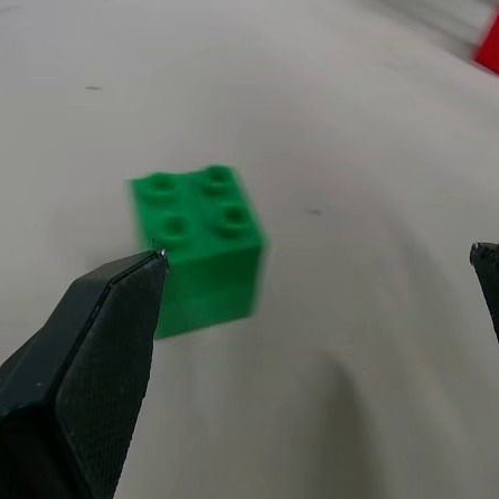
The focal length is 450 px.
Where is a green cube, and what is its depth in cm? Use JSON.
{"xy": [196, 215], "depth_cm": 12.4}
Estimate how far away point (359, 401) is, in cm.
12.8
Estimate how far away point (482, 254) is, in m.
0.099
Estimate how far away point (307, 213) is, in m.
0.175
